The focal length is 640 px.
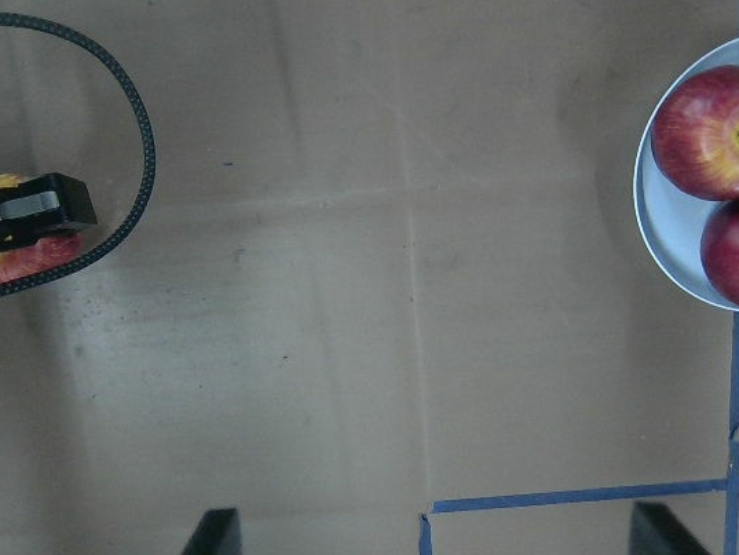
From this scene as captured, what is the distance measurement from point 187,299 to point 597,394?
0.305 meters

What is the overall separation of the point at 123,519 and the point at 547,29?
46.7 cm

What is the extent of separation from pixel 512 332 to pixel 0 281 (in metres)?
0.336

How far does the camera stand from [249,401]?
18.51 inches

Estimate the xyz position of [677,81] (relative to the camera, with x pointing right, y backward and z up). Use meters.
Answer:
(0.196, -0.405, 0.124)

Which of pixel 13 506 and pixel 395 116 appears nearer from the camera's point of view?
pixel 395 116

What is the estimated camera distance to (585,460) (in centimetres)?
47.3

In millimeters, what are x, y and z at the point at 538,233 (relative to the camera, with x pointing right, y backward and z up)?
(118, -444, 31)

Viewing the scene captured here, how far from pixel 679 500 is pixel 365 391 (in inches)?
9.97

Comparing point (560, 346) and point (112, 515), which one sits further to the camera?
point (112, 515)

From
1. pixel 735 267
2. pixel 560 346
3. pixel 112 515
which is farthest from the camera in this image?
pixel 112 515

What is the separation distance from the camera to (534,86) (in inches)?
16.80

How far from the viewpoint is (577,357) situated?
1.507ft

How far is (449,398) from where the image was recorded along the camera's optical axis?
1.533 feet

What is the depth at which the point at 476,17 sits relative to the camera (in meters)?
0.420

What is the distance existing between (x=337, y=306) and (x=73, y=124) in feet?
0.708

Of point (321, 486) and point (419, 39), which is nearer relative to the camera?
point (419, 39)

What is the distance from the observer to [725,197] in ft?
1.251

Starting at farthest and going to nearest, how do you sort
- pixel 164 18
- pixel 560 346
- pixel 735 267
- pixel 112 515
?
pixel 112 515
pixel 560 346
pixel 164 18
pixel 735 267

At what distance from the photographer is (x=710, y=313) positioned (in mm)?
451

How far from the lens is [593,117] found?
0.430m

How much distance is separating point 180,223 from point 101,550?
0.263 m

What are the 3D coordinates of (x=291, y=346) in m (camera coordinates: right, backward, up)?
(-0.057, -0.462, -0.050)
